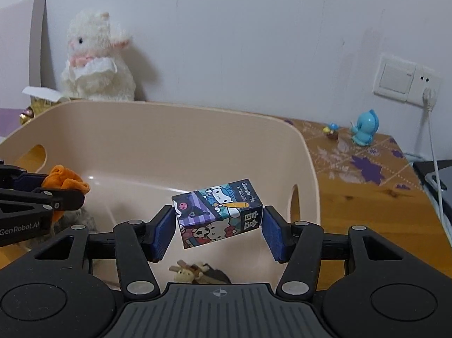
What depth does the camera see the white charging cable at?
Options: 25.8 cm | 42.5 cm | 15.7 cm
42.5 cm
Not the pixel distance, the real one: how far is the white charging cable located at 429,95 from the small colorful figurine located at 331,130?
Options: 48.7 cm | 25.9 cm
25.9 cm
